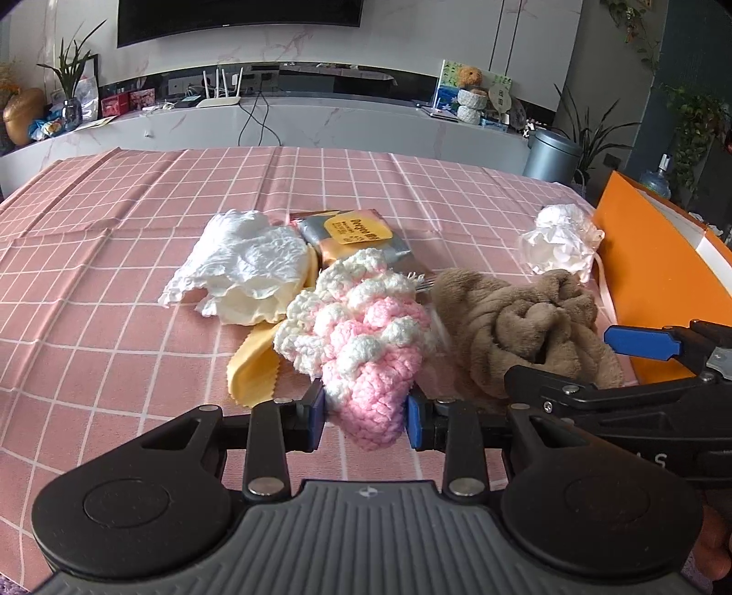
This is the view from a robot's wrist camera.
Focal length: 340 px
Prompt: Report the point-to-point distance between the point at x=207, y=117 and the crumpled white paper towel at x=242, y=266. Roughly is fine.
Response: Approx. 57 inches

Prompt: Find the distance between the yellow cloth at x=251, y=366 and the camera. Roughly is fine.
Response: Approx. 7 inches

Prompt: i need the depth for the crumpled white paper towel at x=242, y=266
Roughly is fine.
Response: Approx. 8 inches

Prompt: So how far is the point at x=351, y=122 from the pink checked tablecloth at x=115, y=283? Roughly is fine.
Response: Approx. 53 inches

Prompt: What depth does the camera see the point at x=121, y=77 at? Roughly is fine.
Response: Approx. 45 inches

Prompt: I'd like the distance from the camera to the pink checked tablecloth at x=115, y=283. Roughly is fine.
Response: Approx. 9 inches

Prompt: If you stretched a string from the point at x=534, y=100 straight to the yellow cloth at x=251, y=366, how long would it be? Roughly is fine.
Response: Approx. 79 inches

